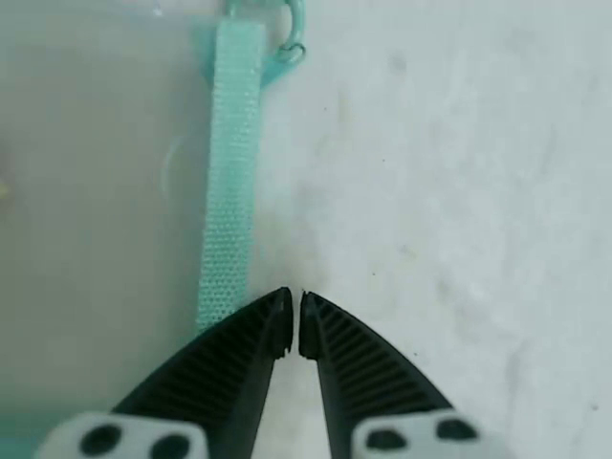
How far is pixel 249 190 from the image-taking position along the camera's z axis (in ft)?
0.41

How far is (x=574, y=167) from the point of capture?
147mm

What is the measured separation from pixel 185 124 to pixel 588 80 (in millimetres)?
134

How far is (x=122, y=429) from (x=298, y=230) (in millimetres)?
82

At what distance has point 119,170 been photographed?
0.448 ft

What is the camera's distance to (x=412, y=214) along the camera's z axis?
5.75 inches

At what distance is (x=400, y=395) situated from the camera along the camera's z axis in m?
0.09

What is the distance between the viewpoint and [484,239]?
0.485ft

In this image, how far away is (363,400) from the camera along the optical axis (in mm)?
90

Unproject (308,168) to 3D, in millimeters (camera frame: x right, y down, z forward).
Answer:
(-2, -20, 143)

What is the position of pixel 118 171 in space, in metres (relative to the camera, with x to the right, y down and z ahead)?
(-0.062, -0.018, 0.137)

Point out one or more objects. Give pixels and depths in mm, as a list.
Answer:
- teal strap (229, 172): 123 mm

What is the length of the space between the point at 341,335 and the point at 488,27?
0.11m

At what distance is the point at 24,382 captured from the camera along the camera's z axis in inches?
5.53

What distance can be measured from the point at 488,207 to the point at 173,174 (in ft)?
0.34
